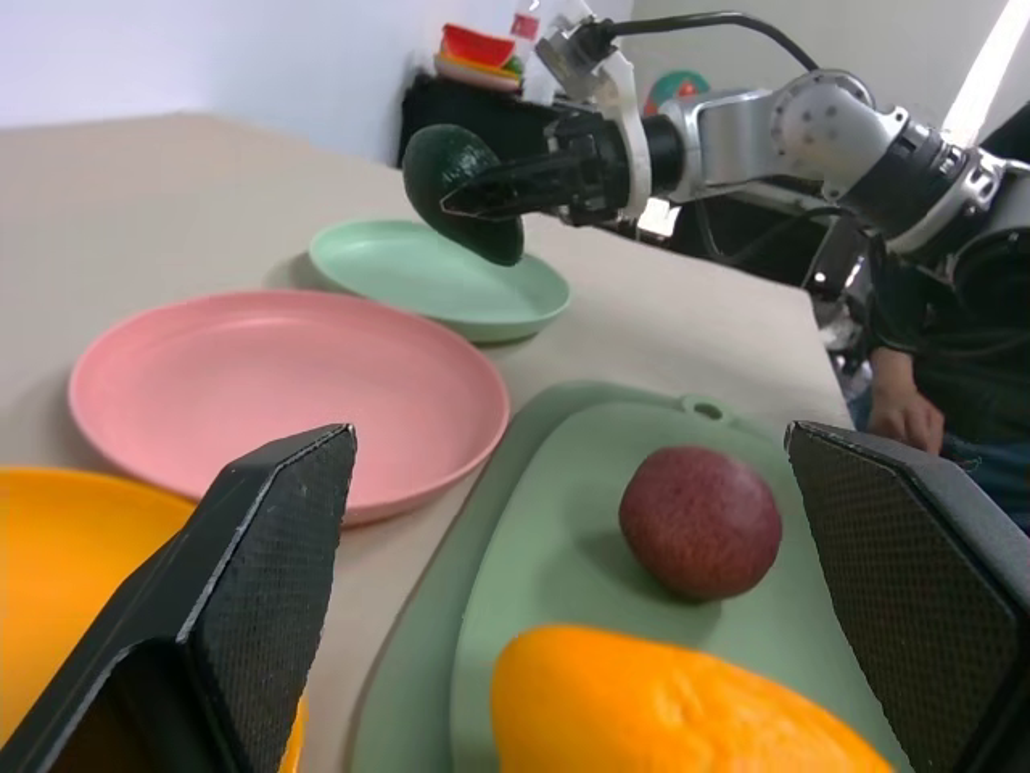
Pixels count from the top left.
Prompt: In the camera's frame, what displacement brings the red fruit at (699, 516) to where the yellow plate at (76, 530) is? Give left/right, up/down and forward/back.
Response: left 21.3 centimetres, down 0.1 centimetres and back 2.1 centimetres

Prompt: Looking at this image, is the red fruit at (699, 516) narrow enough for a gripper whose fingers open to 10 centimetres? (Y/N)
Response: Y

